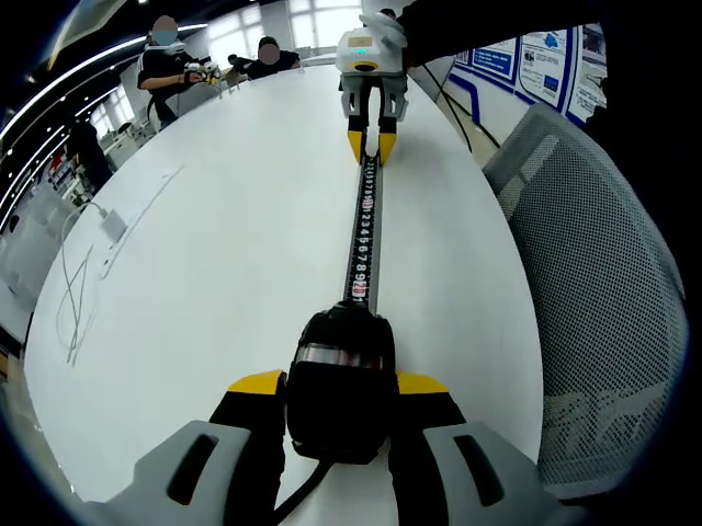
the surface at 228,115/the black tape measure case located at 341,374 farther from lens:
surface at 228,115
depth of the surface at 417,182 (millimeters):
277
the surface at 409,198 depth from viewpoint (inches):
10.2
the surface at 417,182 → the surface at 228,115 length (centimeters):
67.0
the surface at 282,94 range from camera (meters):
0.630
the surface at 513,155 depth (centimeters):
23.5
